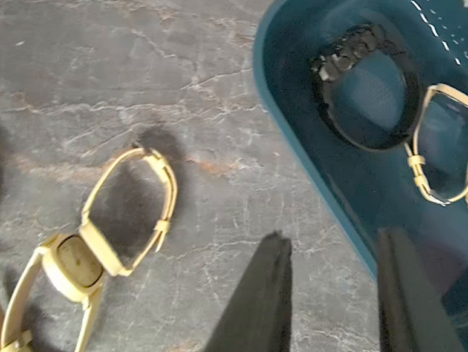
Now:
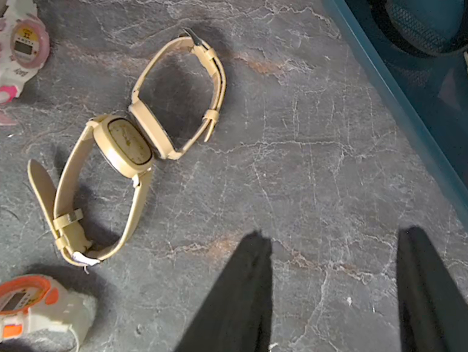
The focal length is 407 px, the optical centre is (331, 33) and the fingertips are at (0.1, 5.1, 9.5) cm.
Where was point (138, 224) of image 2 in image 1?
[89, 343]
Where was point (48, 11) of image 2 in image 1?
out of view
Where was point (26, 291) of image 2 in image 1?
out of view
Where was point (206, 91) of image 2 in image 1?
[158, 197]
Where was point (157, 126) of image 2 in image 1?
[106, 247]
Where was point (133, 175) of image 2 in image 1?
[83, 298]
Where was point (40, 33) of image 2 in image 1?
out of view
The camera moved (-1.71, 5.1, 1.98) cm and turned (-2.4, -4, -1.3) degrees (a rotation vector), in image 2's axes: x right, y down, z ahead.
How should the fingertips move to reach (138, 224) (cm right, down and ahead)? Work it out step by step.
Match in image 1: (89, 343)
Lens distortion: small, but non-square pixels can throw off triangulation
Depth by eye ≈ 22.9 cm
Right of the camera ≈ -10.8 cm
Down from the camera ≈ 10.1 cm
Offset = (right, down, depth) - fingertips = (-10.8, 10.1, 22.9) - (0.1, 5.1, 9.5) = (-10.9, 5.0, 13.4) cm
Between the fingers? no
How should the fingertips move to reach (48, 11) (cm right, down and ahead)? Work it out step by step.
Match in image 1: out of view, so can't triangulate
Depth by eye ≈ 25.2 cm
Right of the camera ≈ -17.5 cm
Down from the camera ≈ -1.2 cm
Offset = (right, down, depth) - fingertips = (-17.5, -1.2, 25.2) - (0.1, 5.1, 9.5) = (-17.6, -6.3, 15.7) cm
Between the fingers? no
